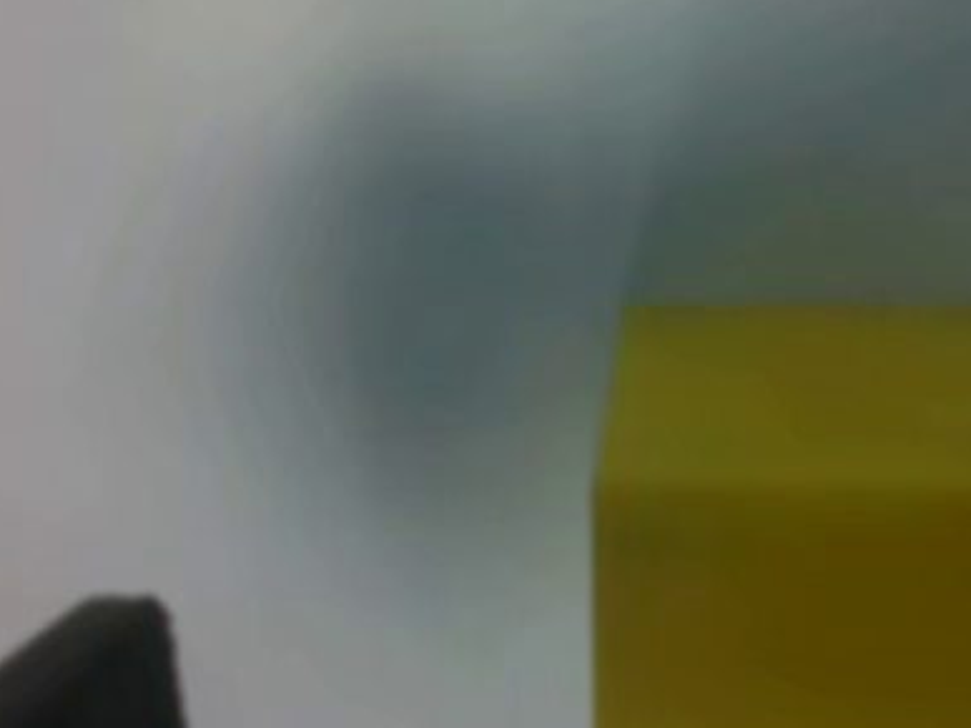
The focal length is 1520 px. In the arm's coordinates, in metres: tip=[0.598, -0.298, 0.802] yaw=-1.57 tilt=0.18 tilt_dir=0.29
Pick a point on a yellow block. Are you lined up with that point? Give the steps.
Yellow block: at (854, 566)
Where the gripper would land: (702, 648)
Offset right in the image ≈ 0.011 m
Offset up in the image ≈ 0.008 m
Image right, in the arm's axes = (cos(yaw), sin(yaw)) = (cos(-1.57), sin(-1.57)) = (0.001, -1.000)
Image up, in the arm's axes = (-sin(yaw), cos(yaw)) = (1.000, 0.001)
Move = offset right * image right + offset up * image up = 0.011 * (0.001, -1.000) + 0.008 * (1.000, 0.001) = (0.008, -0.011) m
New position = tip + move = (0.598, -0.298) + (0.008, -0.011) = (0.606, -0.309) m
Length of the move = sqrt(0.008^2 + (-0.011)^2) = 0.014 m
Lined up (within 0.02 m)? 0.014 < 0.02, so yes
